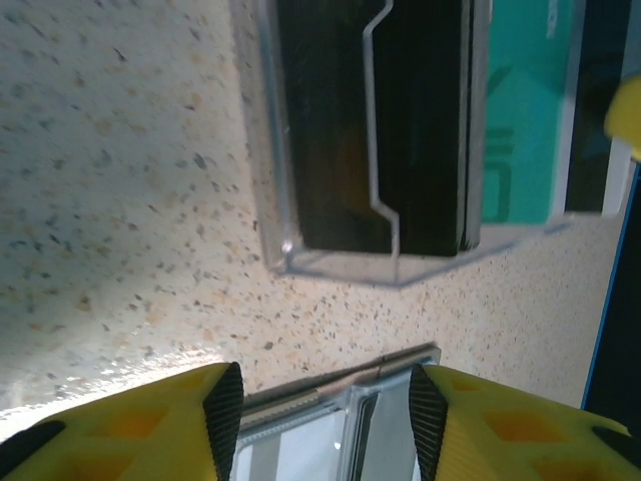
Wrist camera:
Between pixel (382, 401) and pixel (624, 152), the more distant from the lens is pixel (382, 401).
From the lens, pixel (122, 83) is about 10.3cm away.
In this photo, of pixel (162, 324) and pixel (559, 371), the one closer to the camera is pixel (162, 324).
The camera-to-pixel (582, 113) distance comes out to 12.6cm.
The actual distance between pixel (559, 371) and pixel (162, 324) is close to 45.7cm.
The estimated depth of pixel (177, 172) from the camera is 11.7cm.
